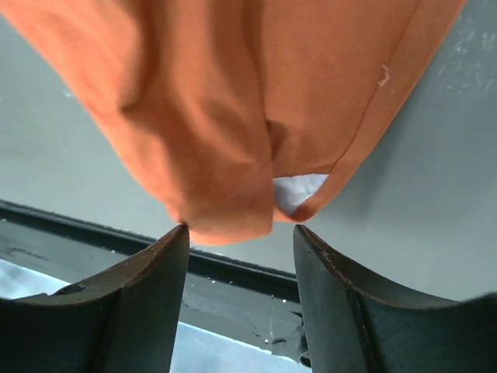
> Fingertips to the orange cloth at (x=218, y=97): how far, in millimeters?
65 mm
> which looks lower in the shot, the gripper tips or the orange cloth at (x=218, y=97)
the gripper tips
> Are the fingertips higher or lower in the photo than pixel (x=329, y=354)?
higher
